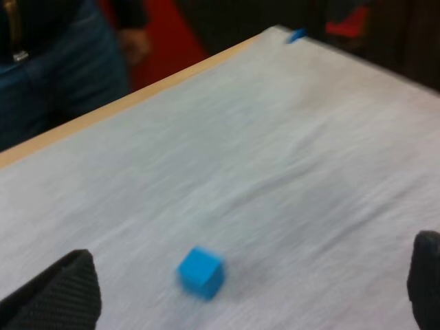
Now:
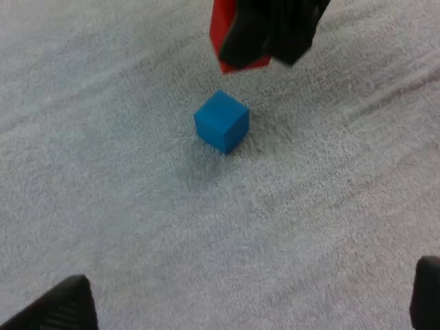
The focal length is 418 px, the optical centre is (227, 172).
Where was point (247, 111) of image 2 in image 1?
[223, 260]
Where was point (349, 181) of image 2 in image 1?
[325, 313]
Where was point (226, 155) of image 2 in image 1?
[207, 303]
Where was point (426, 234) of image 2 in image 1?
out of view
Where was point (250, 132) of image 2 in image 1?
[229, 278]
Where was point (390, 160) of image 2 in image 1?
[355, 289]
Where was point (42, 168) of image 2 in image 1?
out of view
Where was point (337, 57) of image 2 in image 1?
[293, 206]
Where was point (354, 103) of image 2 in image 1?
[314, 243]
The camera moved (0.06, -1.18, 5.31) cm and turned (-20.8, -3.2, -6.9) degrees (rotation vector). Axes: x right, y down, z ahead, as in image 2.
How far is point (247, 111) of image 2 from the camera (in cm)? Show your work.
Same point in image 1: (223, 260)
Lens distortion: small
With the camera's turn undone = (223, 260) rotated by (20.8, 3.2, 6.9) degrees = (245, 107)
Disparity in y = 107 − 111 = -4 px, too small to triangulate
Depth by eye ≈ 36.7 cm
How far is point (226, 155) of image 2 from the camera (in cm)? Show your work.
Same point in image 1: (207, 303)
Lens distortion: small
With the camera's turn undone = (207, 303) rotated by (20.8, 3.2, 6.9) degrees = (225, 146)
Disparity in y = 146 − 155 = -9 px, too small to triangulate
Depth by eye ≈ 38.5 cm
